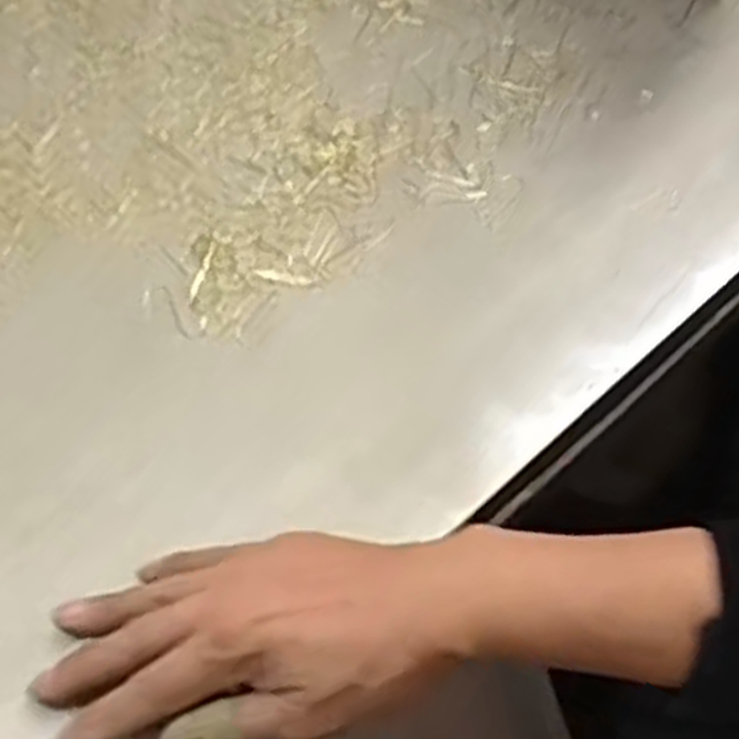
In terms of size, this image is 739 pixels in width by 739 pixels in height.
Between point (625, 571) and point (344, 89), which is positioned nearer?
point (625, 571)

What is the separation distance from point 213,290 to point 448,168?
145mm

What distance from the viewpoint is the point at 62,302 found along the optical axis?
0.554m

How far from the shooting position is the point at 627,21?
0.639 metres

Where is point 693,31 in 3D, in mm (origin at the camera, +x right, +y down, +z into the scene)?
(202, -211, 636)

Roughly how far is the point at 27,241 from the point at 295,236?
0.140m

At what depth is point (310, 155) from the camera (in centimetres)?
59.6

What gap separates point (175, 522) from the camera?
46.8 centimetres

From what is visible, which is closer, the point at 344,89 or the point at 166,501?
the point at 166,501

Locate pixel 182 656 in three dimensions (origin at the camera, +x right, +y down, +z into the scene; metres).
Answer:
(-0.065, 0.103, 0.390)

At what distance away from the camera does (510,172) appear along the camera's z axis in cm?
57.7

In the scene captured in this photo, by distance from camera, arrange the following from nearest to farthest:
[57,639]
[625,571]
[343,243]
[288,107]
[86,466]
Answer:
[625,571], [57,639], [86,466], [343,243], [288,107]

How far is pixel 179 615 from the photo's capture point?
405mm

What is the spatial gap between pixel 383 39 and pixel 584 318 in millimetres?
244

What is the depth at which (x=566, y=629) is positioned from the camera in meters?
0.367

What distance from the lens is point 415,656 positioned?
37.3cm

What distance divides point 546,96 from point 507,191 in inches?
3.02

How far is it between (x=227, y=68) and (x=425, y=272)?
0.207m

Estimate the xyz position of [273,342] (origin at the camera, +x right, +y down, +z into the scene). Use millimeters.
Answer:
(-44, -13, 521)

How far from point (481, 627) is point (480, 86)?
1.164ft

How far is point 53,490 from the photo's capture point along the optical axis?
0.488 m

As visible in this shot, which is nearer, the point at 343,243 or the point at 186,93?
the point at 343,243

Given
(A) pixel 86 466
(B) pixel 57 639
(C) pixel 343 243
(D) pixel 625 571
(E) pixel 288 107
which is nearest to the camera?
(D) pixel 625 571
